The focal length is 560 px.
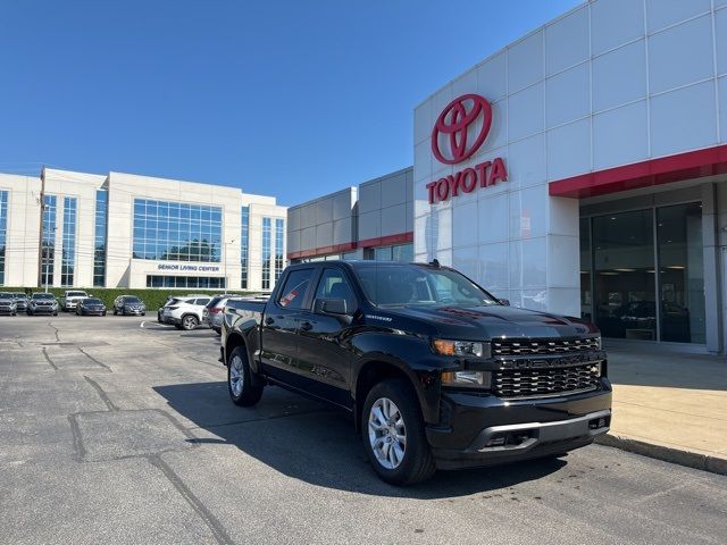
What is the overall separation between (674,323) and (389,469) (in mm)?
12443

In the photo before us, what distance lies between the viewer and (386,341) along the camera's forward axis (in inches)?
188

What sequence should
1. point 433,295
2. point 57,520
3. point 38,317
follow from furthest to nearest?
point 38,317 > point 433,295 > point 57,520

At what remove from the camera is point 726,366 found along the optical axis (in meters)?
11.1

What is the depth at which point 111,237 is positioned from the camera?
6931 centimetres

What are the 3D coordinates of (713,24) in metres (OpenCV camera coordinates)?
(6.60, -4.68, 10.50)

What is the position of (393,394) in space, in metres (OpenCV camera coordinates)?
(0.25, 1.01, 4.59)

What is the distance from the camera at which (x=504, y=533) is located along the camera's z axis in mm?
3719

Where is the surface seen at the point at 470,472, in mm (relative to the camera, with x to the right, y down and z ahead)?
(956, 1785, 4961)

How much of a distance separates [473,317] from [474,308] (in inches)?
26.9

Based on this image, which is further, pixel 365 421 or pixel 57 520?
pixel 365 421

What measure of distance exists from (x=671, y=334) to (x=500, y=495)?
1206 cm

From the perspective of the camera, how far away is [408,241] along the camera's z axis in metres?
22.4

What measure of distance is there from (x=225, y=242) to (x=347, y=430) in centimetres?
7433

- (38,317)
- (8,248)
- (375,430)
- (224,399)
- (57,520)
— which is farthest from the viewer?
(8,248)

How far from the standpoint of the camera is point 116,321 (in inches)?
1324

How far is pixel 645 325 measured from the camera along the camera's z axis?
15.1m

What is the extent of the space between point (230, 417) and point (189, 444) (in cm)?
131

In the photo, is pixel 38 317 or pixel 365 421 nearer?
pixel 365 421

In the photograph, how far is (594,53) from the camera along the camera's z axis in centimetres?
1268

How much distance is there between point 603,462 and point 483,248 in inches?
425

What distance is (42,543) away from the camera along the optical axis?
11.5 ft
